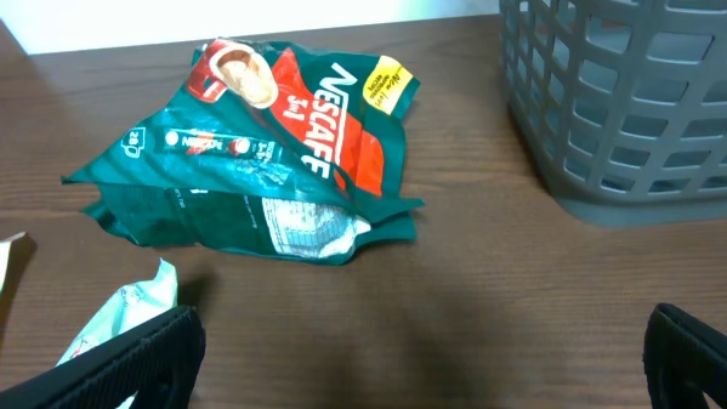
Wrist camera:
the small pale green packet located at (115, 318) forward separation from the gripper tips along the approach axis	81 millimetres
the small pale green packet located at (115, 318) sideways distance from gripper	Left 142 millimetres
